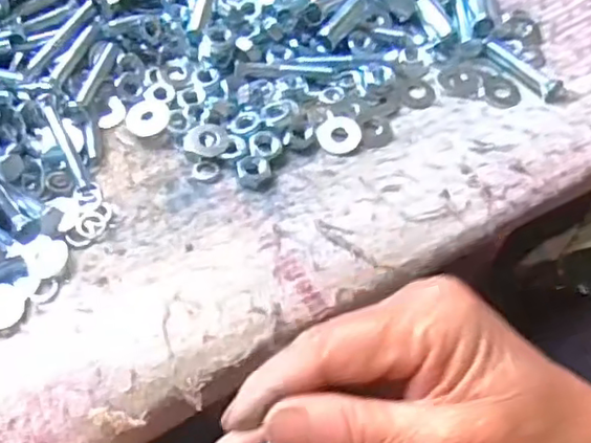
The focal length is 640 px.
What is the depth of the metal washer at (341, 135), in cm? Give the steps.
Opposite edges: (315, 135), (362, 135)
True size ~ 2.5 cm
Size in the image = 362 - 315 = 47 px
Distance = focal length * true size / size in the image = 640 * 2.5 / 47 = 34.0 cm
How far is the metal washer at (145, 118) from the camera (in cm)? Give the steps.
Opposite edges: (124, 118), (170, 118)
True size ~ 2.5 cm
Size in the image = 170 - 124 = 46 px
Distance = focal length * true size / size in the image = 640 * 2.5 / 46 = 34.8 cm
